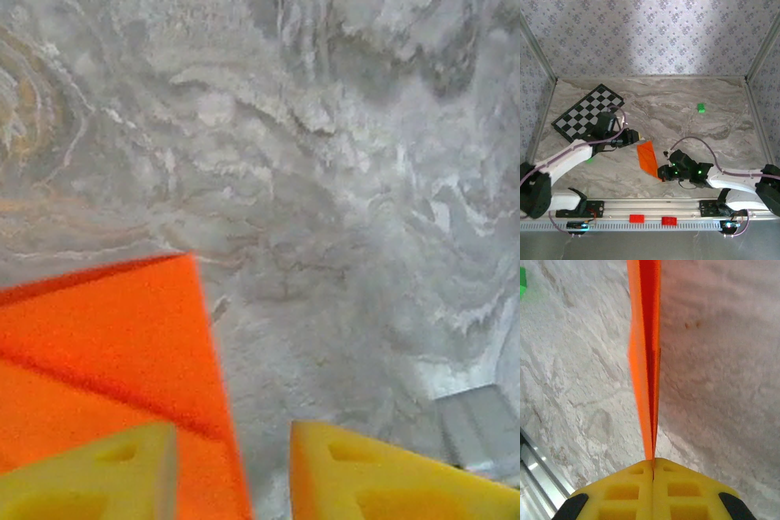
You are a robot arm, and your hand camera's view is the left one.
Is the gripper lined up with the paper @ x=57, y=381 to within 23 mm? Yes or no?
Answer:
no
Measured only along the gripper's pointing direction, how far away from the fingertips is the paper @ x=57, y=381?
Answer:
0.058 m
